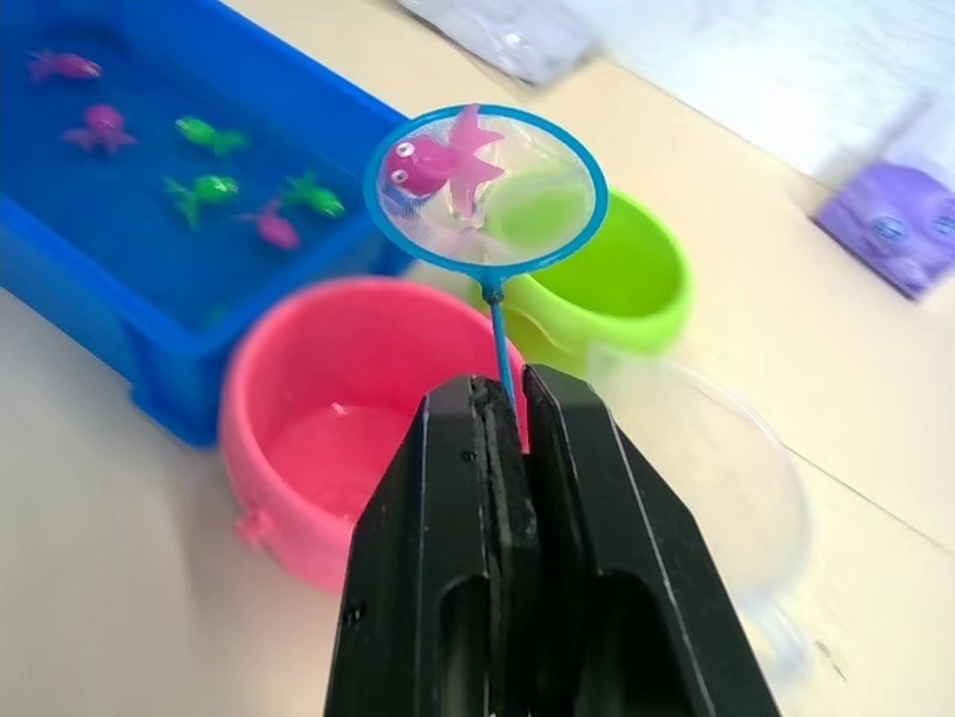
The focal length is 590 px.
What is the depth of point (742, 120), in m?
0.575
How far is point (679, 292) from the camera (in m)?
0.293
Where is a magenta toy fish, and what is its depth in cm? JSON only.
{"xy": [423, 165], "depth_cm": 18.5}
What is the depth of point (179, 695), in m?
0.198
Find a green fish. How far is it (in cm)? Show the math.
Location: (220, 141)
Edge pixels: (178, 127), (240, 147)
Size in pixels = √((240 − 178)² + (147 − 127)²) = 65 px
Actual size ≈ 3.6 cm
Depth = focal length × actual size ÷ size in pixels = 590 × 3.6 ÷ 65 = 32.7 cm
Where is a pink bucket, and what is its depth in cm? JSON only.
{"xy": [333, 374], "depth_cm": 24.3}
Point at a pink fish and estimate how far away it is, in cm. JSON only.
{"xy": [48, 63], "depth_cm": 33.9}
